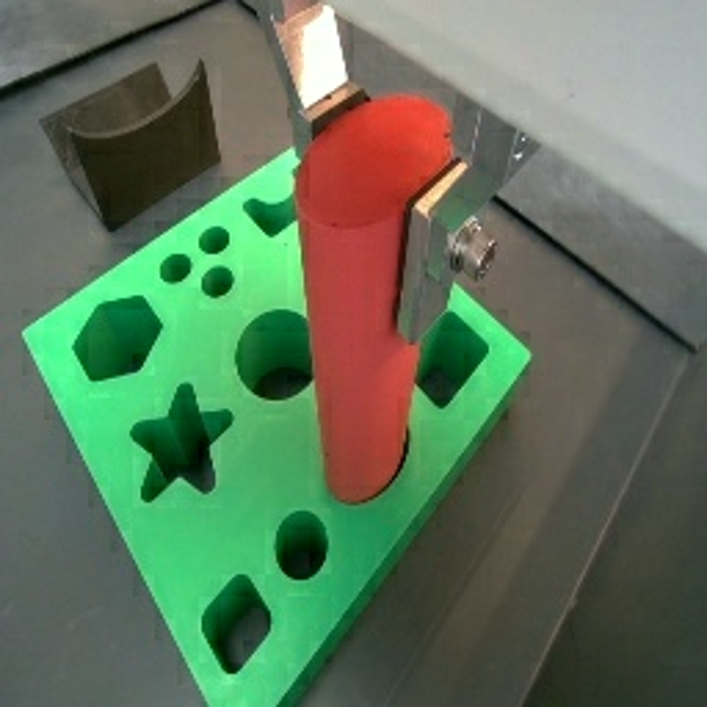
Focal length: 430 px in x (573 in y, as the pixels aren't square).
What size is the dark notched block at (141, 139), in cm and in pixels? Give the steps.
Actual size ≈ 14.2 cm
Opposite edges: (73, 177), (209, 103)
Apparent size = √((209 - 73)² + (177 - 103)²) = 155 px
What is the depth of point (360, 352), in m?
0.144
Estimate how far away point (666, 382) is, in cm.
32.7
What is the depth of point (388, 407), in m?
0.172
